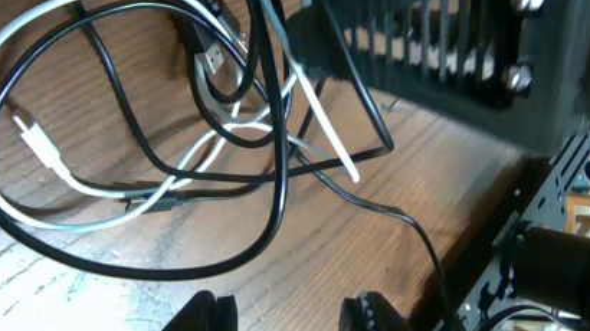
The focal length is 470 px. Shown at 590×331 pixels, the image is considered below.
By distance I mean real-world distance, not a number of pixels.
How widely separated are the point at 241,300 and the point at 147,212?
0.254ft

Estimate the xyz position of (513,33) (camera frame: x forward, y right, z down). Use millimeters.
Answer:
(112, 52, -32)

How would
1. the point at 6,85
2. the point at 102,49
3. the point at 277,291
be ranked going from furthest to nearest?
1. the point at 277,291
2. the point at 102,49
3. the point at 6,85

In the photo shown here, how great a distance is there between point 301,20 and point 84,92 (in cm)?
11.0

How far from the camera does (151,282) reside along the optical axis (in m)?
0.223

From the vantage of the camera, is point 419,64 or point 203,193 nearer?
point 419,64

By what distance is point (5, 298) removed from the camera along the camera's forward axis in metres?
0.182

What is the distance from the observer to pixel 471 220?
16.13 inches

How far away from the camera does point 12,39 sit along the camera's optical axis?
0.174 m

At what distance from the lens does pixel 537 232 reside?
1.270ft

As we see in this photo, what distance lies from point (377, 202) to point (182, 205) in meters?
0.148

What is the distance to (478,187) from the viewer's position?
413 mm

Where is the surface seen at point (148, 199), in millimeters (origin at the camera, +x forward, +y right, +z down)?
(213, -67, 15)

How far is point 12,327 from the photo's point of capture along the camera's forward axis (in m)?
0.185

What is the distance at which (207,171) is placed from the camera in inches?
9.13

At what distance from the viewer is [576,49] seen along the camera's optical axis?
0.106m

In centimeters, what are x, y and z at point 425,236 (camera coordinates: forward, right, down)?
(36.4, 10.0, 5.5)

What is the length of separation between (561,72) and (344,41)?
5.3 cm

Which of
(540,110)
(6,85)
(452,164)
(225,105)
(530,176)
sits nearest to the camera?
(540,110)

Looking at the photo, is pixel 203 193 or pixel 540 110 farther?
pixel 203 193

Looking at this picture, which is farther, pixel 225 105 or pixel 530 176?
pixel 530 176

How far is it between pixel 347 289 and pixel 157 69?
190 mm

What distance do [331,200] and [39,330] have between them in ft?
0.561
